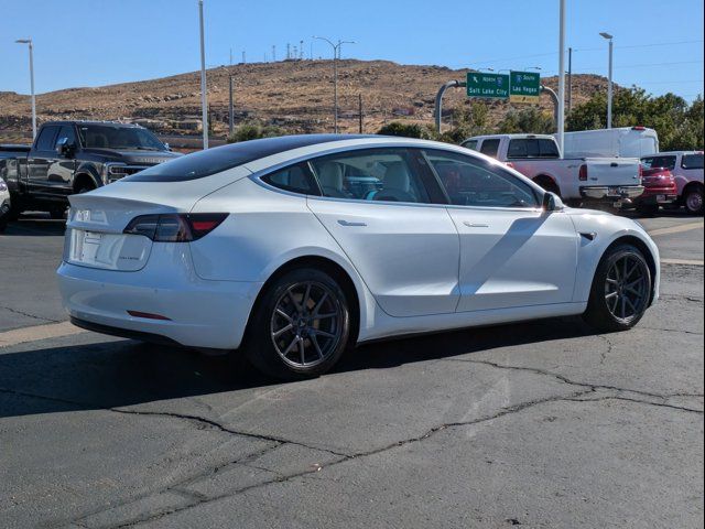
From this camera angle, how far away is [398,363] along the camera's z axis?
6.24 metres

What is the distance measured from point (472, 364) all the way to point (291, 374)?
138cm

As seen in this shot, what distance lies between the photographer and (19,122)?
3009 inches

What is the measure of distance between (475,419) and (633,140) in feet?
90.7

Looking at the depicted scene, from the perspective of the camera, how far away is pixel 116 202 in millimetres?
5598

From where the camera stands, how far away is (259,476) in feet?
13.5

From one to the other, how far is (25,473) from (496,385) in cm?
294

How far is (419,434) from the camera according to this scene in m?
4.67

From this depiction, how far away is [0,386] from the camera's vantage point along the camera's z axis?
570 cm

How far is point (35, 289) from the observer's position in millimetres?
9758

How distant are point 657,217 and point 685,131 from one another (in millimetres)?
23424

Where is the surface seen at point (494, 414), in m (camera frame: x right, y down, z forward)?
(0.83, 0.89, 4.99)

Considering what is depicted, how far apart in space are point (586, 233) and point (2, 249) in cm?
1027

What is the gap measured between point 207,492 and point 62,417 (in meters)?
1.52

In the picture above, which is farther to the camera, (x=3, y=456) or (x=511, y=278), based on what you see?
(x=511, y=278)

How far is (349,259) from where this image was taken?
227 inches

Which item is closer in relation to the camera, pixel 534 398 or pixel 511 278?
pixel 534 398

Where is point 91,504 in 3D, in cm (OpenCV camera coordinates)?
(-118, 109, 385)

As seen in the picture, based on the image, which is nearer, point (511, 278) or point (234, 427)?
point (234, 427)

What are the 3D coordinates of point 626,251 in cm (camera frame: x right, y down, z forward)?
(228, -11, 706)

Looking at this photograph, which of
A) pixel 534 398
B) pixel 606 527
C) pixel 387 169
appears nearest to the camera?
pixel 606 527

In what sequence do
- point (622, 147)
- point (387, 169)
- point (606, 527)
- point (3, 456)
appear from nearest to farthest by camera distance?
point (606, 527)
point (3, 456)
point (387, 169)
point (622, 147)

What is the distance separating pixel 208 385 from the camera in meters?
5.68
